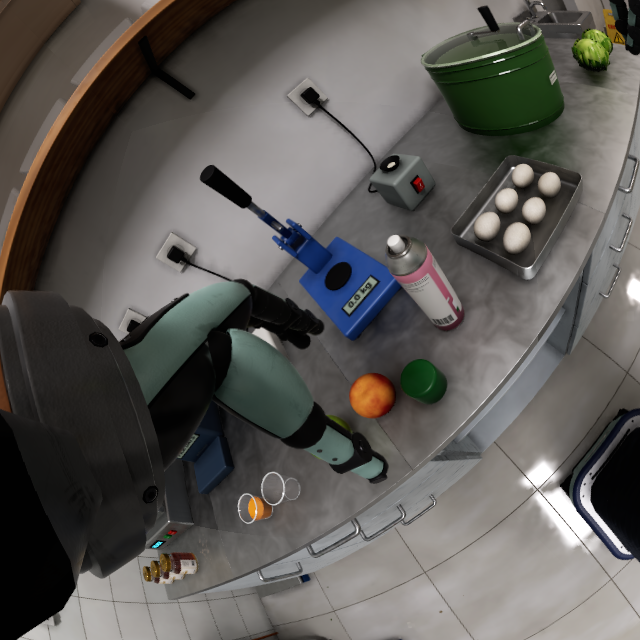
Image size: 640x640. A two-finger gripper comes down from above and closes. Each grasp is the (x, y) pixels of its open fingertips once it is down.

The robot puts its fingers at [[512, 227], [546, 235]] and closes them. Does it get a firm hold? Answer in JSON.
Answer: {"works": false, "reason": "slips"}

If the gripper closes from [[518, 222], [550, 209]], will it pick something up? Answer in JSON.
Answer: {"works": true}

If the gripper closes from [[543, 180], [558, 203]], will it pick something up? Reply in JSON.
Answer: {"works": true}

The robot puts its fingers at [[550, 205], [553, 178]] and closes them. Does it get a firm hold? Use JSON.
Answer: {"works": true}

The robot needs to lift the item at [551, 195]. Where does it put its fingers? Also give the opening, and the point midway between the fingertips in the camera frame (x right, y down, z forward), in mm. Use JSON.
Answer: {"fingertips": [[536, 200], [562, 180]], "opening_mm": 78, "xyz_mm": [403, -227, 332]}

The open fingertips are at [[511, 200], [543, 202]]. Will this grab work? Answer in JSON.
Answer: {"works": false, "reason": "finger_hits_object"}

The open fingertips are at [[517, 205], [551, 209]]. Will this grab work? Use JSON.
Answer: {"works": false, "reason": "finger_hits_object"}

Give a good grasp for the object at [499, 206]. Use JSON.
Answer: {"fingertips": [[491, 215], [524, 198]]}

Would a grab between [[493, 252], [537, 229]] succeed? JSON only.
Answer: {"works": true}

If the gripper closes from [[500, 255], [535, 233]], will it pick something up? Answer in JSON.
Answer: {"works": true}

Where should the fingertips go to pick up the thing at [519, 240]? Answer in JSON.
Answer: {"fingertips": [[500, 245], [535, 241]]}

